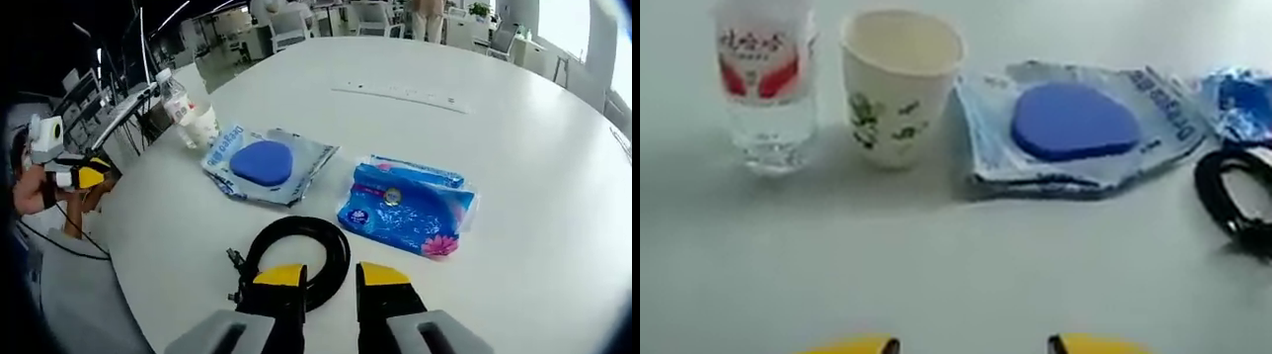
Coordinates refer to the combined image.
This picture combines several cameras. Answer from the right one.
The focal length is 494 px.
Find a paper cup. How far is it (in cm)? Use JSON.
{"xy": [900, 85], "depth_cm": 26.1}
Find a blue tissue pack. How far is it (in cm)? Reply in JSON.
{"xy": [1242, 104], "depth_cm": 44.1}
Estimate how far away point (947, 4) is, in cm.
49.7
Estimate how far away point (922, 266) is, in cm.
26.1
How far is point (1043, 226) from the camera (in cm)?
29.9
